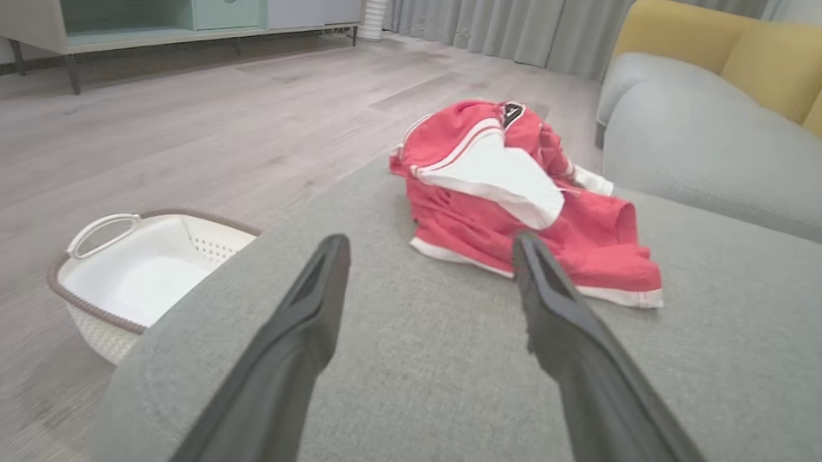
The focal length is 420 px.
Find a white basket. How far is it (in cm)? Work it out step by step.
Location: (120, 282)
Endpoints: (74, 320), (194, 210)
Span in pixels = √((194 − 74)² + (320 − 210)²) = 163 px
True span ≈ 23.8 cm
Distance = focal length × true span ÷ span in pixels = 420 × 23.8 ÷ 163 = 61.3 cm
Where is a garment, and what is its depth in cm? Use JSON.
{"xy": [483, 166], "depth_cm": 31.7}
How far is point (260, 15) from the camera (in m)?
2.154
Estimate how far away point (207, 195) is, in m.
1.051
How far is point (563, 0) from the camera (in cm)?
353.0
